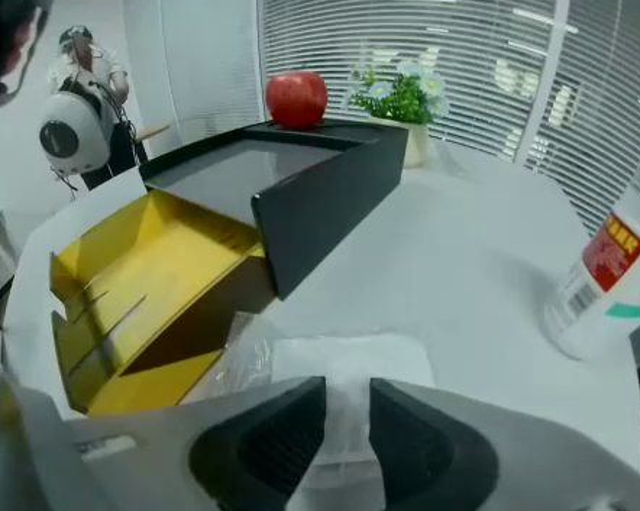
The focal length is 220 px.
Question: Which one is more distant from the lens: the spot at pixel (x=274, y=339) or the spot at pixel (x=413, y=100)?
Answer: the spot at pixel (x=413, y=100)

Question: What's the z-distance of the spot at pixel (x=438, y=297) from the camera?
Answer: 14.5 centimetres

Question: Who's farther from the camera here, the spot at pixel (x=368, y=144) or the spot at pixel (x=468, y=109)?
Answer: the spot at pixel (x=468, y=109)

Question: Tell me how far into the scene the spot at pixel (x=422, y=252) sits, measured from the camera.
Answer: 18.4 centimetres

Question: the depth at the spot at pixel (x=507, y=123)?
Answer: 45.4 centimetres

